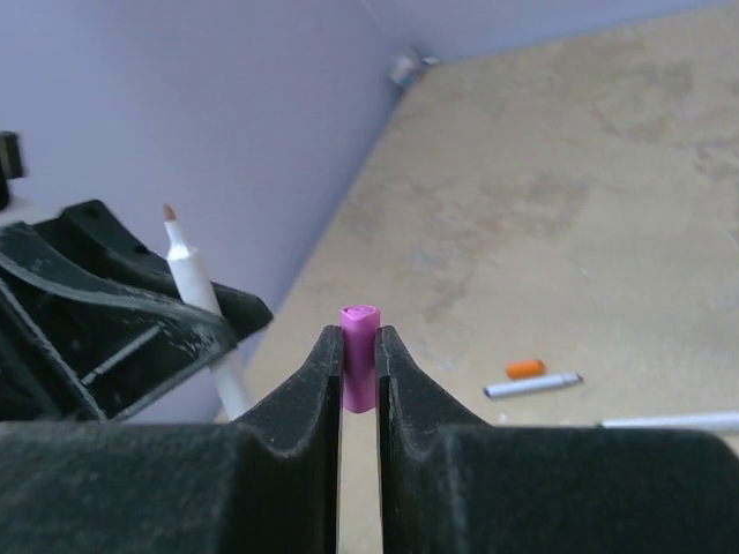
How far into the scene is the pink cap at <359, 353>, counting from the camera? 13.1 centimeters.
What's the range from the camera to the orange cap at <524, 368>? 43.6 centimeters.
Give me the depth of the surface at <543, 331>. 44.9 centimeters.
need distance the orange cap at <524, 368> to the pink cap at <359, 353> 34.0 centimeters.
